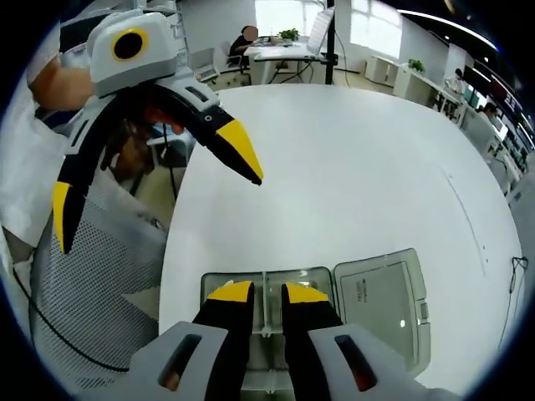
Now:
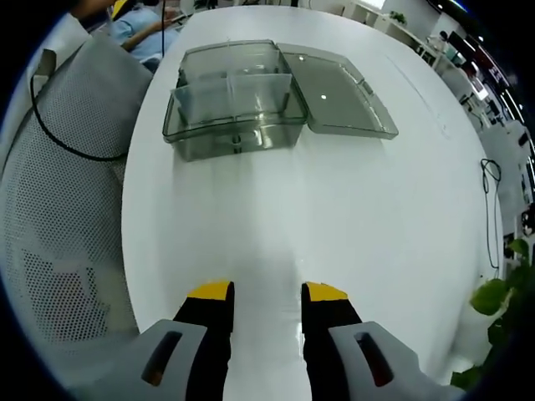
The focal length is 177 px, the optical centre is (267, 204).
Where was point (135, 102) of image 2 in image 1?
[150, 287]
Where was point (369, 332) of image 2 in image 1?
on the gripper
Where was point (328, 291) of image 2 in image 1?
on the gripper
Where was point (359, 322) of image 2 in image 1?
on the gripper
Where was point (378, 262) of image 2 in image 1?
out of view
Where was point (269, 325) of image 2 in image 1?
out of view
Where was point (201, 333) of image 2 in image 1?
on the gripper
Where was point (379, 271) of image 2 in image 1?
out of view
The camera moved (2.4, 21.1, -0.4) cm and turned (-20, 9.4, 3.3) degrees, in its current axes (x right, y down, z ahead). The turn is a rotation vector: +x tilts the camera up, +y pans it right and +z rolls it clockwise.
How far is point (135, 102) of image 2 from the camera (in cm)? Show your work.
Match in image 1: (150, 287)
Lens distortion: too large to triangulate
Estimated depth ≈ 17.8 cm
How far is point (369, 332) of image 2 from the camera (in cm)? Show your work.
Match in image 1: it moves with the camera, so can't triangulate
Estimated depth ≈ 4.7 cm
